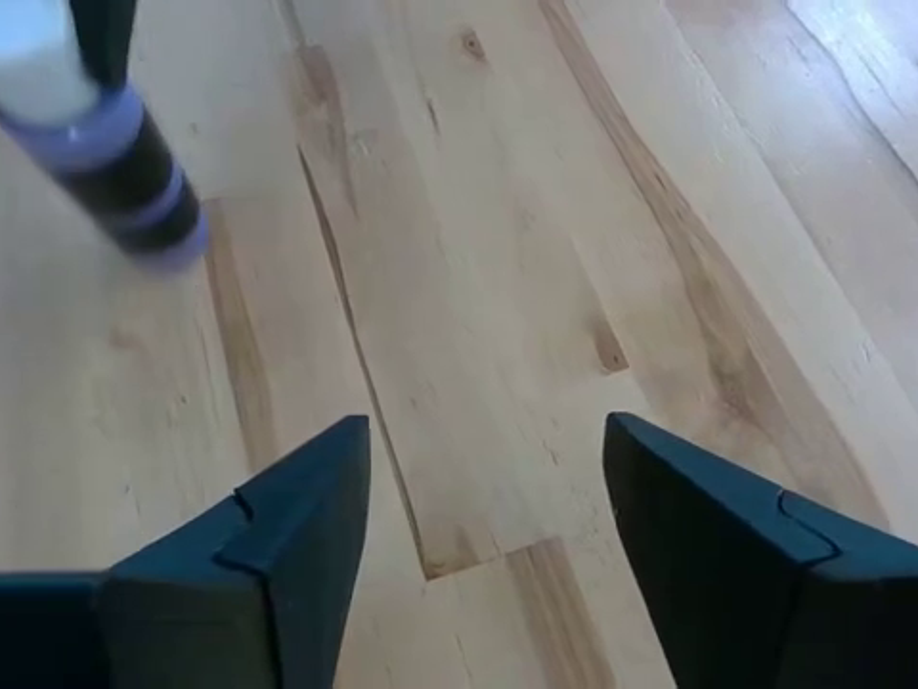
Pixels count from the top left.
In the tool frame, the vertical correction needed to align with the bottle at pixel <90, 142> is 0.048 meters up.
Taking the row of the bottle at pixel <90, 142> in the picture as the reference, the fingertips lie below it.
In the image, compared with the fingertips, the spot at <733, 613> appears lower.
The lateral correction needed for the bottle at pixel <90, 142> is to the left.
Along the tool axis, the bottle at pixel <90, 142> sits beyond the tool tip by 0.063 meters.
